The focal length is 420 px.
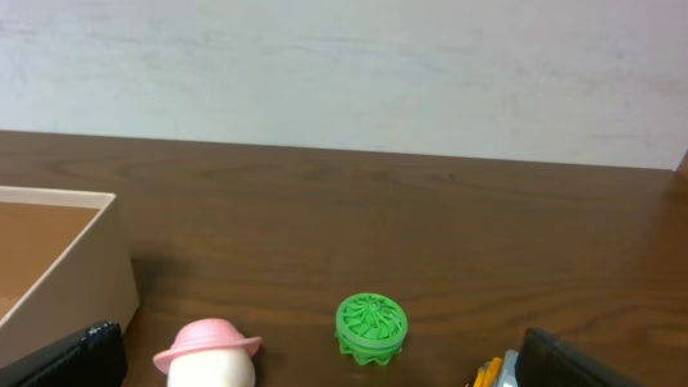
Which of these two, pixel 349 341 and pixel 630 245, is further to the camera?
pixel 630 245

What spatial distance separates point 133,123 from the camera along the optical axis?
22.89 inches

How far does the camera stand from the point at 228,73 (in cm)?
55.5

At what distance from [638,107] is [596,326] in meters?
0.401

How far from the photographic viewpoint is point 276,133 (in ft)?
1.968

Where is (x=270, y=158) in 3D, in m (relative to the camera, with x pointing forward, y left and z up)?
(0.571, 0.102, 0.048)

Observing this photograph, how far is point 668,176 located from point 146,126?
77.1cm

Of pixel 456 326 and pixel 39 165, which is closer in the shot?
pixel 456 326

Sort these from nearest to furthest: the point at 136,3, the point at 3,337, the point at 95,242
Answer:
the point at 3,337 → the point at 95,242 → the point at 136,3

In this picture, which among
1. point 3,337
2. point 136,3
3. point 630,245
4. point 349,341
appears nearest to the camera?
point 3,337

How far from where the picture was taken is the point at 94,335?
0.277 feet

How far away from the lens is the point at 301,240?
0.415 m

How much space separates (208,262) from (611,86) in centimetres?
57.6

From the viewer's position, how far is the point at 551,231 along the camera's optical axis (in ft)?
1.565

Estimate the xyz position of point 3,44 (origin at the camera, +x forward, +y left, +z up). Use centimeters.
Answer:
(52.1, 45.1, 19.8)

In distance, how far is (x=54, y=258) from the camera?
0.288 meters

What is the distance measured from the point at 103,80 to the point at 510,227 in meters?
0.555

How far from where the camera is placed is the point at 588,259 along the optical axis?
17.19 inches

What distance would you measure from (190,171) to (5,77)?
0.984 ft

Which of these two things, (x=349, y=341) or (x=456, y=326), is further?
(x=456, y=326)

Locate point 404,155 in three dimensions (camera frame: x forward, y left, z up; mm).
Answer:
(619, -87, 55)

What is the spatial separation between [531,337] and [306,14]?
513mm

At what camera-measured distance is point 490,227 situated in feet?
1.549
